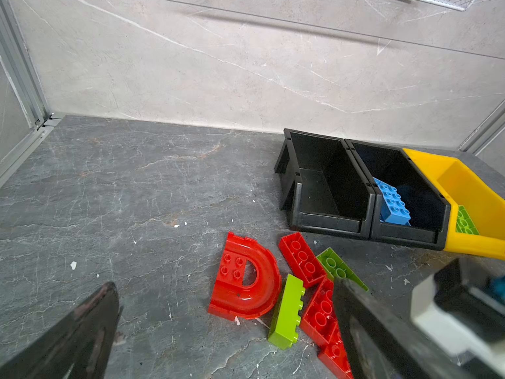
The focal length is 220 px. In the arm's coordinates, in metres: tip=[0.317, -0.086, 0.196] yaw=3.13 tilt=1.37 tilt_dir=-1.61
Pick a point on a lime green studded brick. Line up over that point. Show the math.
Lime green studded brick: at (286, 319)
Spot straight below the gripper: below the picture
Error right in the picture ≈ 0.083 m
Error up in the picture ≈ 0.049 m
Picture right, in the arm's axes = (cos(yaw), sin(yaw)) = (cos(3.13), sin(3.13)) = (-1.000, 0.012)
Picture up, in the arm's axes = (-sin(yaw), cos(yaw)) = (-0.012, -1.000)
Move = error right × picture right + error up × picture up = 0.083 × (-1.000, 0.012) + 0.049 × (-0.012, -1.000) = (-0.084, -0.048) m
Target = tip + move = (0.317, -0.086) + (-0.084, -0.048) = (0.233, -0.134) m
Length of the move = √((-0.084)² + (-0.048)²) = 0.097 m
Lined up already (within 0.02 m)? 0.097 ≥ 0.02, so no
